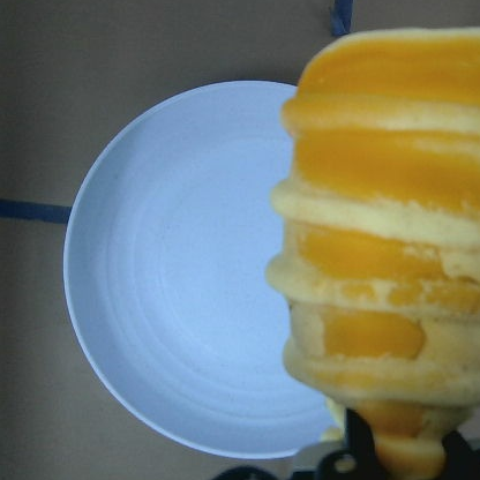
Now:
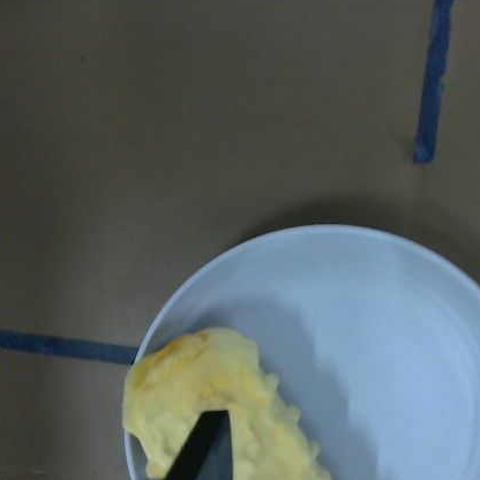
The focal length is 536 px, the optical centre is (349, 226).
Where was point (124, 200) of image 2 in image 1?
[62, 68]
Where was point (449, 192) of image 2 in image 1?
hidden
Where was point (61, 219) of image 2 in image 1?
[2, 86]
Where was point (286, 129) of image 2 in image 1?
[214, 3]
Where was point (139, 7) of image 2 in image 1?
out of view
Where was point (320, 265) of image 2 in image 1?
[244, 126]
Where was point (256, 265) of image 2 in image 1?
[185, 124]
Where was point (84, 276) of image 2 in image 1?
[24, 140]
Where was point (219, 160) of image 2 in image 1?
[152, 31]
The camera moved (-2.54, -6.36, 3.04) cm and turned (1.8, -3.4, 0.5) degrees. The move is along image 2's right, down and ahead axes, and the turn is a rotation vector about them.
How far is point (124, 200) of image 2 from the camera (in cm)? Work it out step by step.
In image 1: (62, 68)
Lens distortion: small
With the camera's turn undone = (62, 68) rotated by (-1.8, 3.4, -0.5) degrees = (103, 93)
Disparity in y = 93 - 200 = -107 px
Pixels from centre = 93 - 226 = -133 px
Depth = (focal length * move down - pixels from centre * move ahead) / disparity = (536 * (-6.36) - (-133) * 3.04) / (-107) = (-3408.96 - (-404.32)) / (-107) = -3004.64 / (-107) = 28.1 cm
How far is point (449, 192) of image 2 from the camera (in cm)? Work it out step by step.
In image 1: hidden, so can't triangulate
Estimated depth ≈ 26.6 cm
